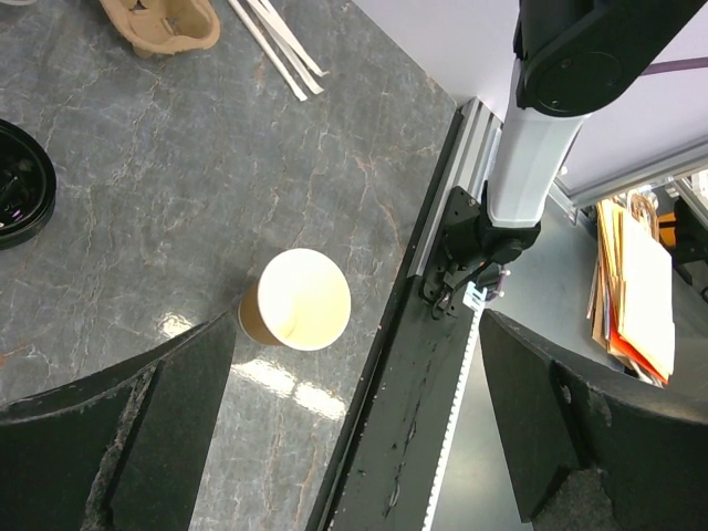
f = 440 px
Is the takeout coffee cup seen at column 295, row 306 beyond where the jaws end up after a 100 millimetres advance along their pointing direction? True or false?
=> True
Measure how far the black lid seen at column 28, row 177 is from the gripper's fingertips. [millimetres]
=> 311 millimetres
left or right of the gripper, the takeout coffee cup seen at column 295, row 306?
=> Left
